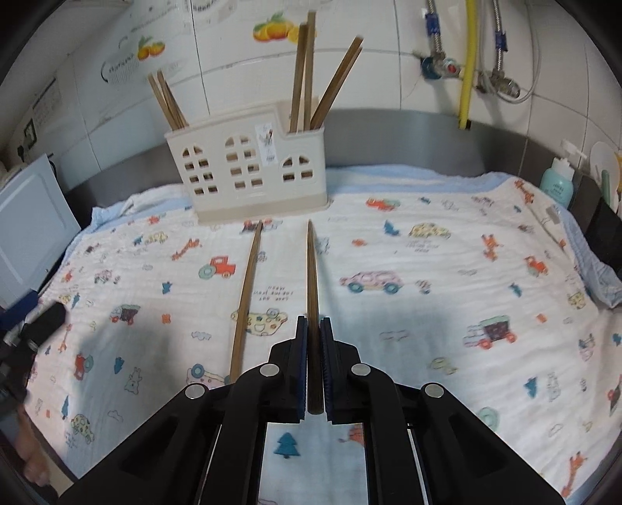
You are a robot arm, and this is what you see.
The image puts the point at (409, 239) at a depth of 9.9 inches.
The vector from the point at (268, 245) to the point at (451, 245) has a length of 8.2 inches.
From the viewpoint of this photo, the point at (511, 209) is 11.1 inches away.
The point at (400, 336) is at a depth of 6.8 inches.
The range from the camera to the point at (268, 245) is 10.5 inches.
The distance from the camera to the point at (451, 245) is 9.4 inches.
The depth of the point at (322, 218) is 11.7 inches.
The point at (190, 421) is at a depth of 1.9 inches.
